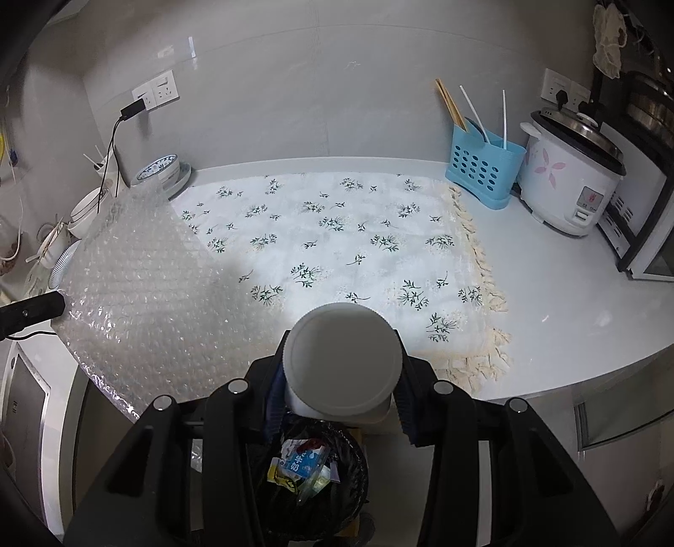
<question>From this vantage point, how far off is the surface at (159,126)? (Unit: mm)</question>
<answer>506 mm</answer>
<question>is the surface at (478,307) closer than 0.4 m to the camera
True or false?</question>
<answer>True</answer>
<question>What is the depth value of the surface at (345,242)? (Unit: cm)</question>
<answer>39.7 cm</answer>
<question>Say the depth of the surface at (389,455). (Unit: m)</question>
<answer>0.808 m</answer>
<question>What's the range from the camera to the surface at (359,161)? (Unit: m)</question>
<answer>0.579 m</answer>
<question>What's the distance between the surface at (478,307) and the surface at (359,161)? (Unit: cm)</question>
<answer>43.9 cm</answer>
